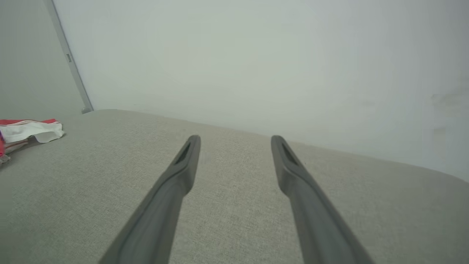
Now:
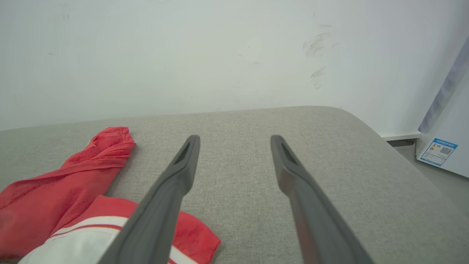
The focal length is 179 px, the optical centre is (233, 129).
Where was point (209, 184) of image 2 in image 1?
hidden
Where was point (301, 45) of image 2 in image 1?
[430, 95]
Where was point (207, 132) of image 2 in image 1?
[314, 172]
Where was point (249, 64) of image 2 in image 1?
[358, 103]
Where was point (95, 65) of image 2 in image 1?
[206, 73]
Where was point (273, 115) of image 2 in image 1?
[389, 172]
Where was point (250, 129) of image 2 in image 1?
[364, 184]
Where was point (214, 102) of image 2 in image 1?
[304, 131]
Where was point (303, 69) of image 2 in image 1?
[424, 122]
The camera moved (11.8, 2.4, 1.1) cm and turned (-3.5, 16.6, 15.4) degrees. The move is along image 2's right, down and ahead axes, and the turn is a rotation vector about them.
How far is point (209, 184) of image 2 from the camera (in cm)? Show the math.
In image 1: hidden, so can't triangulate
Depth ≈ 25.3 cm
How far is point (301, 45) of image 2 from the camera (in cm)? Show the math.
In image 1: (430, 95)
Lens distortion: too large to triangulate
Depth ≈ 55.1 cm
